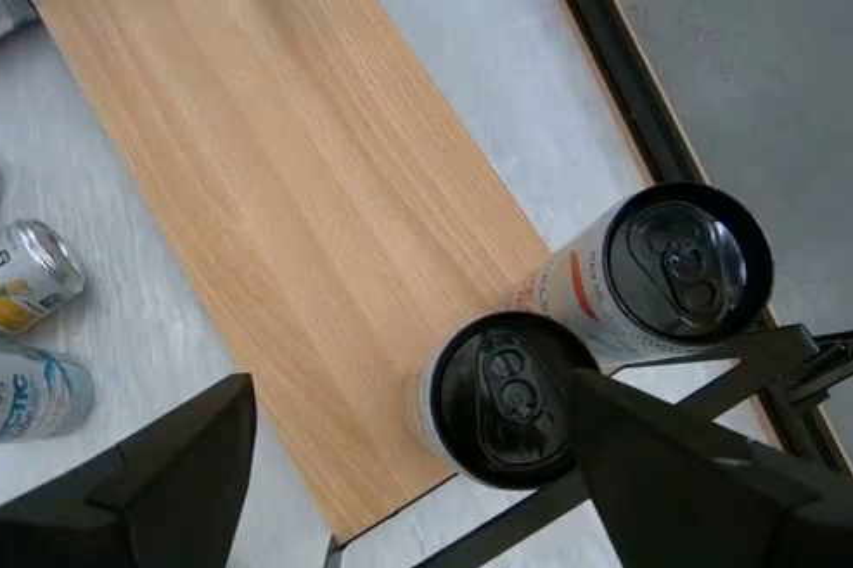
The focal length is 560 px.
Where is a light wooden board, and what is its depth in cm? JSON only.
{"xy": [353, 239], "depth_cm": 34.2}
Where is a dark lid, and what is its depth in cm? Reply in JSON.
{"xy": [507, 362], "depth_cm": 17.3}
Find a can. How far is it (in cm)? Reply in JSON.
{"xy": [654, 284], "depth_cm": 17.8}
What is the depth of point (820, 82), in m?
1.29
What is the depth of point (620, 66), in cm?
39.5
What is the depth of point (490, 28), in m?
0.41
